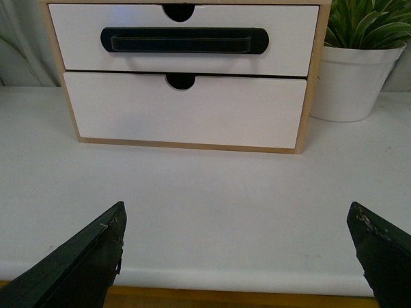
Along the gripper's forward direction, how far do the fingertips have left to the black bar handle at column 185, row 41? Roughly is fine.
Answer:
25cm in the pointing direction.
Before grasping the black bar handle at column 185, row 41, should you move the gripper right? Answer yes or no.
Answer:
No.
